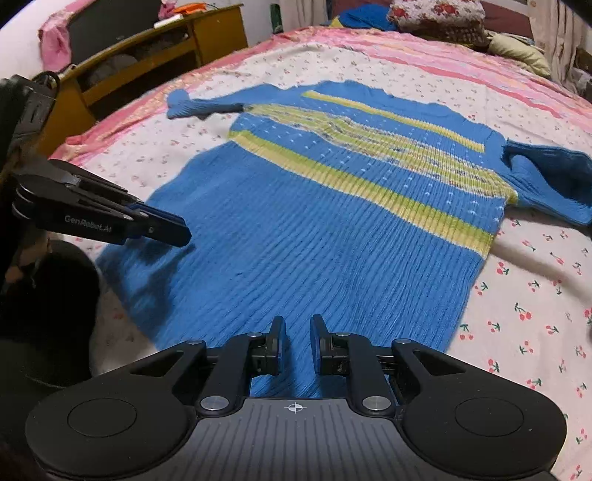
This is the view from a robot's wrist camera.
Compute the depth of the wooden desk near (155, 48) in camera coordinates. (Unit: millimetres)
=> approx. 918 millimetres
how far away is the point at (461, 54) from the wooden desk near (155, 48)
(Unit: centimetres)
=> approx. 131.2 centimetres
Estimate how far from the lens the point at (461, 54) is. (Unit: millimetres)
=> approx. 631 millimetres
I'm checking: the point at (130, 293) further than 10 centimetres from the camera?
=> yes
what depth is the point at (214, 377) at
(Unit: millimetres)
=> approx. 66 millimetres
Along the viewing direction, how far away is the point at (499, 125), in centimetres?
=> approx. 31.6 centimetres
